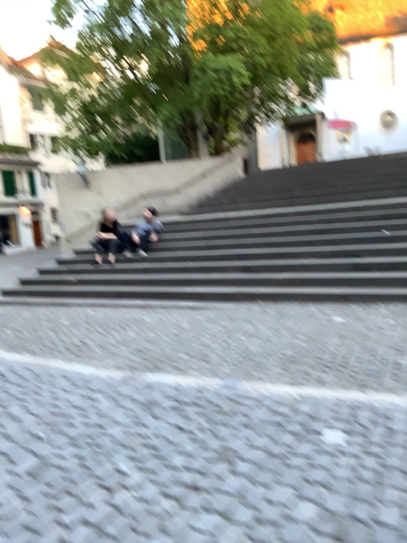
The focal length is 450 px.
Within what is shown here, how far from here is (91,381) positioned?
381 centimetres

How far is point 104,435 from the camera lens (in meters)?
2.84

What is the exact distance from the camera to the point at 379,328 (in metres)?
4.52

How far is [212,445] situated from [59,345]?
2.69 metres

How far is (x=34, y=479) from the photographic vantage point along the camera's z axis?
244 cm

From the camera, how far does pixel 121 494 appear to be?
2.22 metres

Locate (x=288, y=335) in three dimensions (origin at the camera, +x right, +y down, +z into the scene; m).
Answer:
(0.91, 0.74, 4.81)

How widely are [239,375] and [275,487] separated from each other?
161 cm

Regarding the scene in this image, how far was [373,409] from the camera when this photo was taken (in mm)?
2959

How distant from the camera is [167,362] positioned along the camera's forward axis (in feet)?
13.6

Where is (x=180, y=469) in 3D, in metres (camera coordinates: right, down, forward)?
(-0.12, 1.07, 2.37)

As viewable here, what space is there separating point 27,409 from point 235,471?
6.16ft

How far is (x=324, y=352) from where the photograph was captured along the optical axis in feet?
13.9

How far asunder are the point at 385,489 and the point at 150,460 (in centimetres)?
120

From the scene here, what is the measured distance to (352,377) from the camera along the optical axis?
360 centimetres

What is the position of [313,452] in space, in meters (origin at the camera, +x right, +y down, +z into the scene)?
(0.61, 1.02, 2.46)

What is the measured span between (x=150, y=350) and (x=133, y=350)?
6.9 inches
